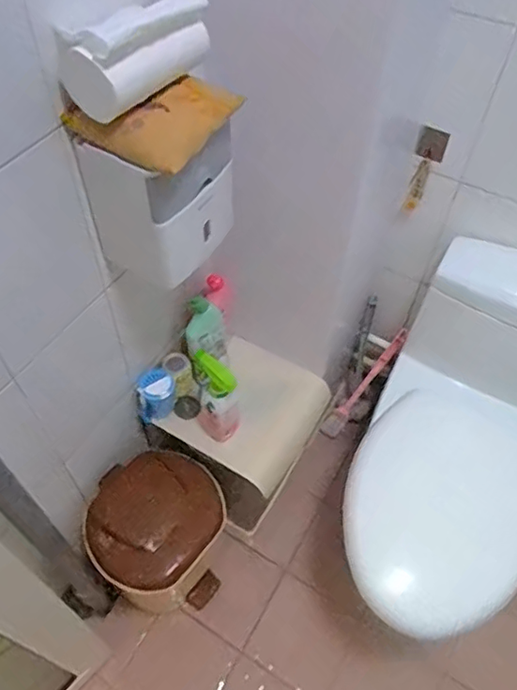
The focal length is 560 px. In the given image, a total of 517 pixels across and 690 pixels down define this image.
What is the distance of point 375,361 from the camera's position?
4.901 ft

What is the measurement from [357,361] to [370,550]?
1.729ft

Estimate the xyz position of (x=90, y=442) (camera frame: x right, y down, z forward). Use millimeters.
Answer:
(-320, 185, 1074)

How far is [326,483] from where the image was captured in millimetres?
1492

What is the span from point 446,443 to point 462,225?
1.474 ft

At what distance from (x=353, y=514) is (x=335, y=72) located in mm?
846

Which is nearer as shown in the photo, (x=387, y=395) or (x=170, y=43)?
(x=170, y=43)

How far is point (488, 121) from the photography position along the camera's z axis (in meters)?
0.997

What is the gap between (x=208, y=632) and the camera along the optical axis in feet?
4.204

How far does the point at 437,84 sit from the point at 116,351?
0.808 m

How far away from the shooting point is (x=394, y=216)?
1.179m

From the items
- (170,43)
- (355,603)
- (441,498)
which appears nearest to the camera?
(170,43)

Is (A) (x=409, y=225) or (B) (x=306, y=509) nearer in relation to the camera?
(A) (x=409, y=225)

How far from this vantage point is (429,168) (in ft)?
3.634

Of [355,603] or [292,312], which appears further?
[355,603]

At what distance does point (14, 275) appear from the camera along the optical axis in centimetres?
76.7

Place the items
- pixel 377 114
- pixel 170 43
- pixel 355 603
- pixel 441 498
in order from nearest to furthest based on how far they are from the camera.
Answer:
pixel 170 43 < pixel 377 114 < pixel 441 498 < pixel 355 603

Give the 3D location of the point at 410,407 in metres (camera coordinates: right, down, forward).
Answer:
(0.315, 0.129, 1.176)

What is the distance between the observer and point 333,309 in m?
1.201

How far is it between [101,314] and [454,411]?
742 mm

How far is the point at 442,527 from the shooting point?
1.113m

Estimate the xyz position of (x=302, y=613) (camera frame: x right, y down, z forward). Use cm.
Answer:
(10.1, 61.5, 132.4)

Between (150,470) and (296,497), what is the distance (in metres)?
0.465
